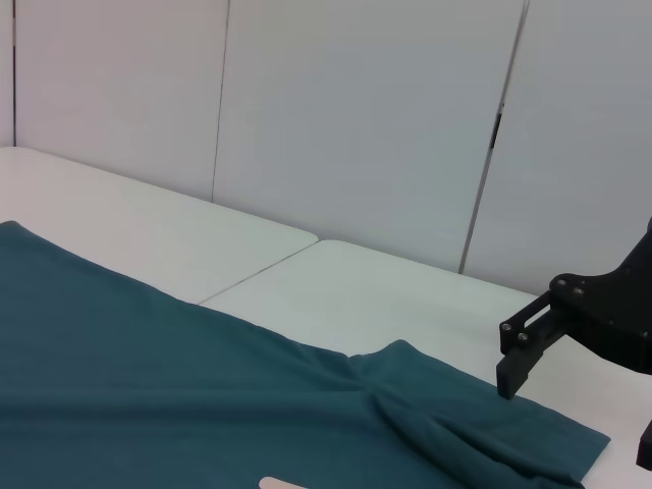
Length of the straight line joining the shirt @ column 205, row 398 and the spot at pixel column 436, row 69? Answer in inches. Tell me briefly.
Somewhere around 20 inches.
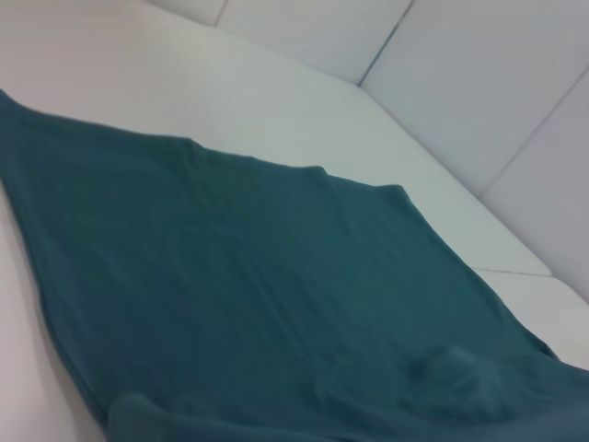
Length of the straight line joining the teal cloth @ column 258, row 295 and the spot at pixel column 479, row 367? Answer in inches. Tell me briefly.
Somewhere around 9 inches.
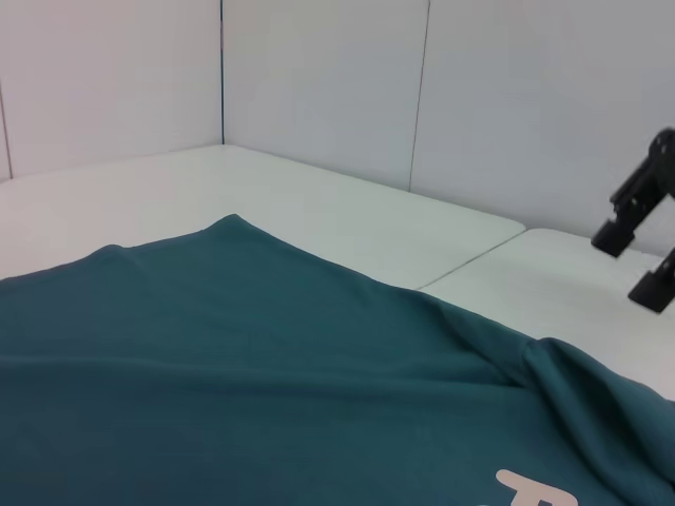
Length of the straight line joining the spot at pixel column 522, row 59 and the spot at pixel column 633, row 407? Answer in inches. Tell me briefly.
Somewhere around 20 inches.
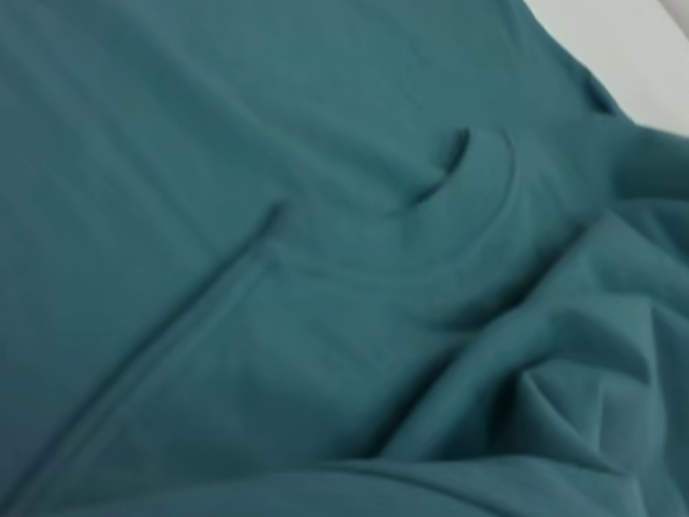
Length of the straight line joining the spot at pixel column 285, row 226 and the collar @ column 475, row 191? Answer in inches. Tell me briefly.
Somewhere around 5 inches.
